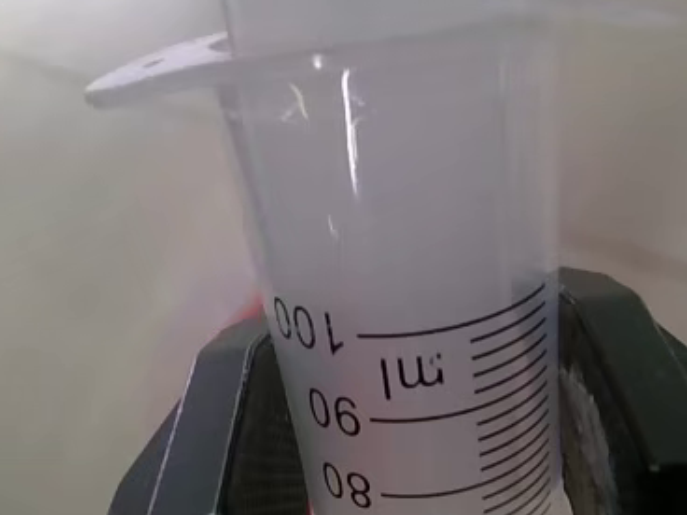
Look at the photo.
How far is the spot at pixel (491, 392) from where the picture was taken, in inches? 3.1in
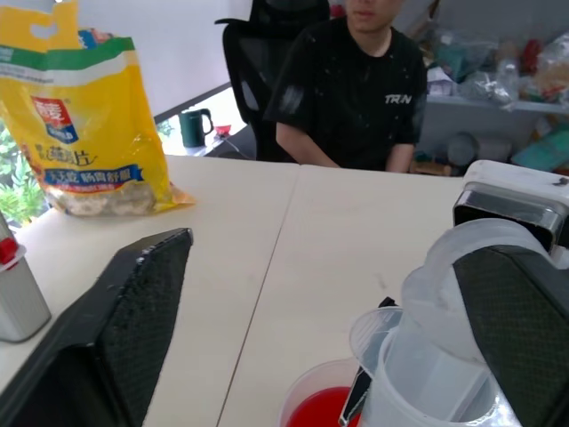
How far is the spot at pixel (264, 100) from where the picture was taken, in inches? 37.4in
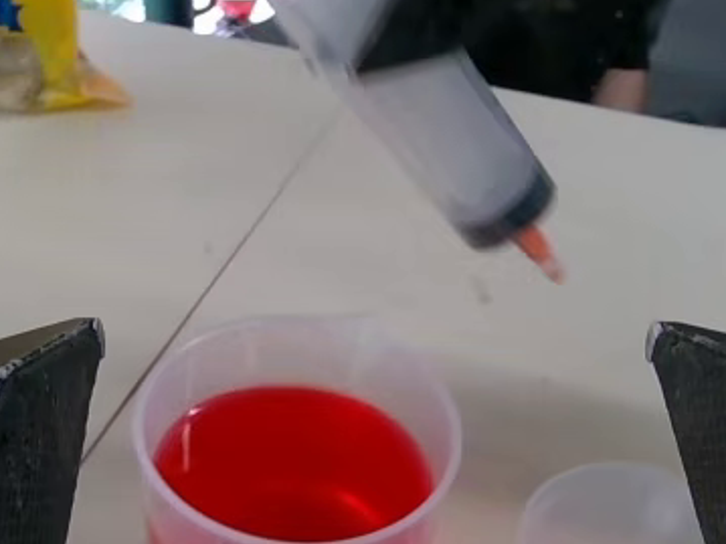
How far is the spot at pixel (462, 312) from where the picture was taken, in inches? 17.2in
